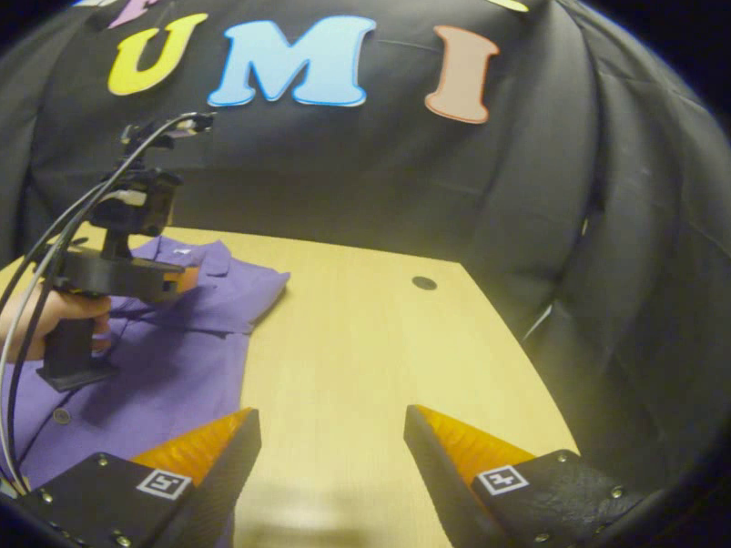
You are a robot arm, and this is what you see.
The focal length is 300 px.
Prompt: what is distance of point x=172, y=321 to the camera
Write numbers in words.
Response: Three hundred twelve millimetres.

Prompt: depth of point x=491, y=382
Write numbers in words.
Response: Three hundred forty-one millimetres.

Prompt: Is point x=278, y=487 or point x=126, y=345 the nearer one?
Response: Point x=278, y=487.

